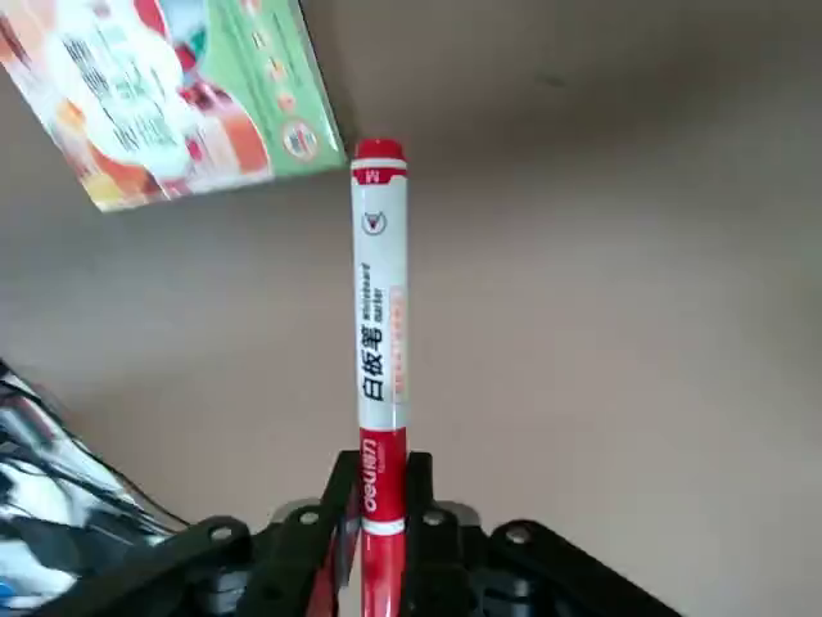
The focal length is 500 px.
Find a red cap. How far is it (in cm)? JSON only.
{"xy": [369, 148], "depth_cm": 12.1}
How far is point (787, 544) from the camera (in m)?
0.57
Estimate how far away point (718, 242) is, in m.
0.38
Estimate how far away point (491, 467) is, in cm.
57.9
